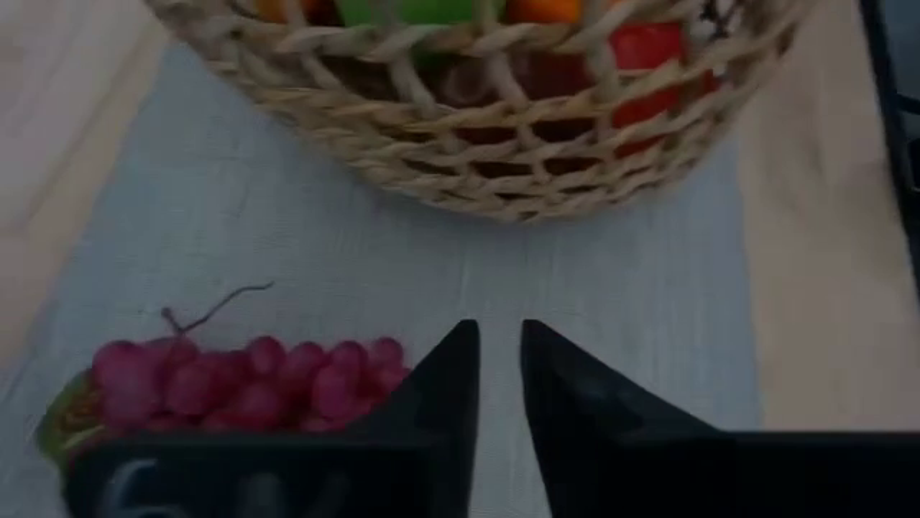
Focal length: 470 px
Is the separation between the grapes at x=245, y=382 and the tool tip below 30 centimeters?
Yes.

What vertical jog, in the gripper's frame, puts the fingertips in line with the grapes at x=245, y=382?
5.1 centimeters down.

